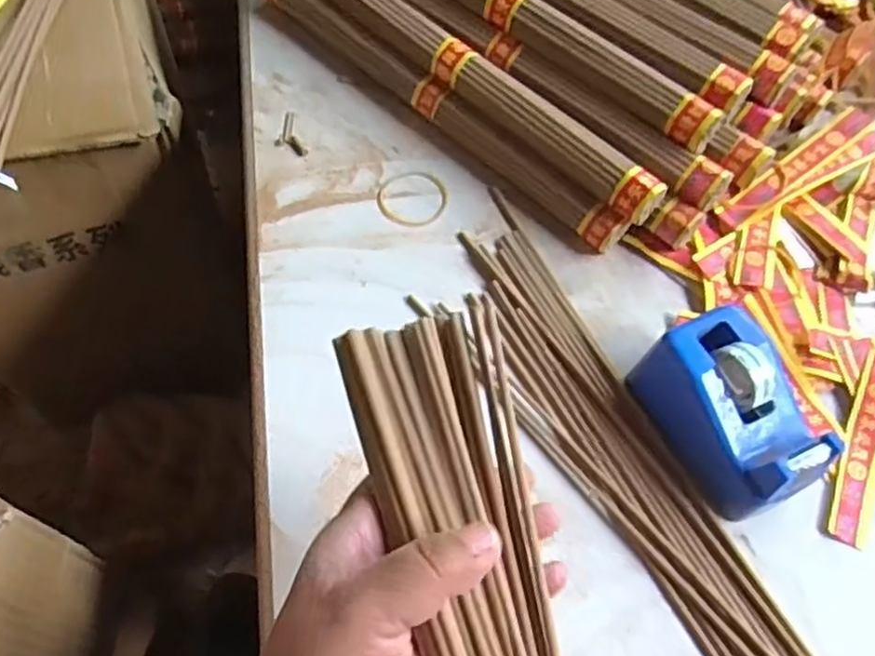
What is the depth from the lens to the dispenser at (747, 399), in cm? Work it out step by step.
Opposite edges: (669, 328), (788, 498)
Actual size across the line of sight ≈ 10.9 cm
Apparent size = √((788 − 669)² + (498 − 328)²) = 208 px
Focal length ≈ 700 px
Depth = focal length × actual size / apparent size = 700 × 10.9 / 208 = 36.7 cm
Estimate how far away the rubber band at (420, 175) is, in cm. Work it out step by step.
Opposite edges: (375, 198), (448, 198)
Actual size across the line of sight ≈ 4.8 cm
Apparent size = 448 − 375 = 73 px
Depth = focal length × actual size / apparent size = 700 × 4.8 / 73 = 46.0 cm
